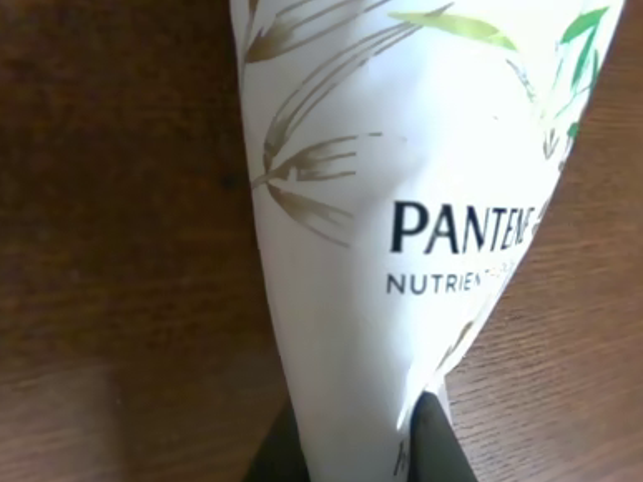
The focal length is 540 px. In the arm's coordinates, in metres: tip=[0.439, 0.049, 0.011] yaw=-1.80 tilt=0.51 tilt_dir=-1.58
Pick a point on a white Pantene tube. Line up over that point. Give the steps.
White Pantene tube: pixel (397, 180)
Going straight down, the gripper lands at: (303, 365)
Offset right in the picture ~ -0.001 m
Offset up in the picture ~ 0.048 m
Picture right, in the arm's axes = (cos(yaw), sin(yaw)) = (cos(-1.80), sin(-1.80)) = (-0.227, -0.974)
Picture up, in the arm's axes = (-sin(yaw), cos(yaw)) = (0.974, -0.227)
Move = offset right * picture right + offset up * picture up = -0.001 * (-0.227, -0.974) + 0.048 * (0.974, -0.227) = (0.047, -0.010) m
New position = tip + move = (0.439, 0.049) + (0.047, -0.010) = (0.486, 0.039) m
Distance to move = sqrt(0.047**2 + (-0.010)**2) = 0.048 m
Lined up already (within 0.02 m)? 0.048 >= 0.02, so no
